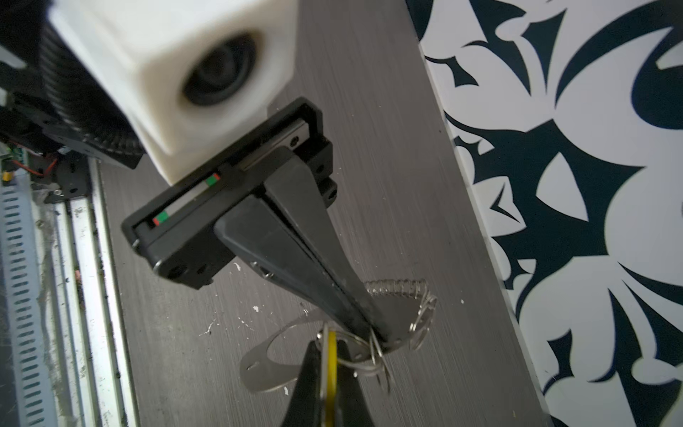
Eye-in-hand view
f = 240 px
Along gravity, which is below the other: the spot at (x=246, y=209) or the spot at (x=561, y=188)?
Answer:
The spot at (x=561, y=188).
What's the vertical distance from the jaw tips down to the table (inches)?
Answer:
13.8 inches.
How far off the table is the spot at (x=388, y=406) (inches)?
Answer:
0.0 inches.
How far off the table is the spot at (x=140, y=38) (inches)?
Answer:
16.5 inches.
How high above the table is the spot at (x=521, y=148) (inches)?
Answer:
4.4 inches.
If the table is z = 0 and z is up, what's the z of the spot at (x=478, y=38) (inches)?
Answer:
4.4 inches.
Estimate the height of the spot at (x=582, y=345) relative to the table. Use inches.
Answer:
3.6 inches.
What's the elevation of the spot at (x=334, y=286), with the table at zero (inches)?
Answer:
14.0 inches.
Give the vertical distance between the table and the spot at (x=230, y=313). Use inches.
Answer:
0.0 inches.
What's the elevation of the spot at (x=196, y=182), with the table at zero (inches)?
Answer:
13.7 inches.
